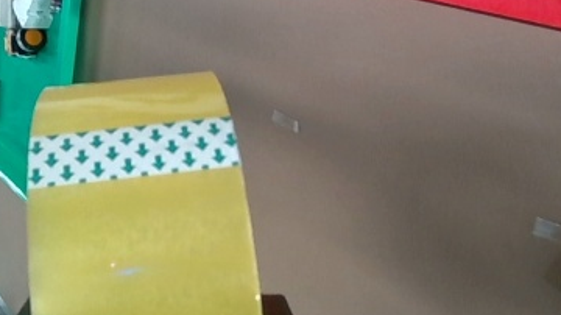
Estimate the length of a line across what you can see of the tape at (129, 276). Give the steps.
Physical span ≈ 4.6 cm
Opposite edges: (30, 286), (255, 265)
Apparent span = sqrt((255 - 30)^2 + (286 - 265)^2) = 226 px
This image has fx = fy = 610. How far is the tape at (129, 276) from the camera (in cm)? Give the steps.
Depth = focal length * physical span / apparent span = 610 * 4.6 / 226 = 12.4 cm
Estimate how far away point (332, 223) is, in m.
0.455
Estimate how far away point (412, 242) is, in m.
0.407
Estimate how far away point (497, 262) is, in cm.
36.4
